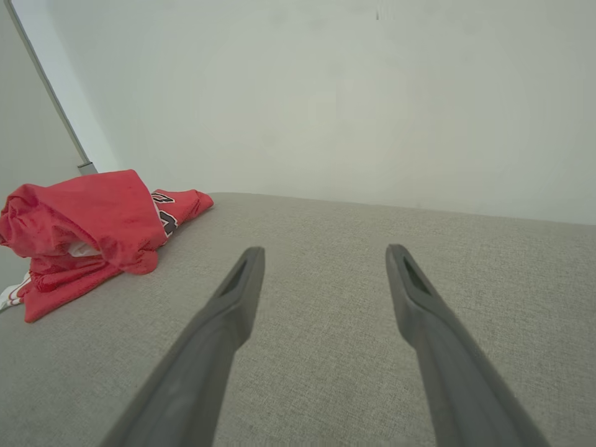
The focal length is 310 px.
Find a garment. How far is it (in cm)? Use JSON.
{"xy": [81, 230], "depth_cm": 31.9}
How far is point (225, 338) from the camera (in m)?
0.077
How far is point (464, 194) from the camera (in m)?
0.514
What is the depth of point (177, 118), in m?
0.761
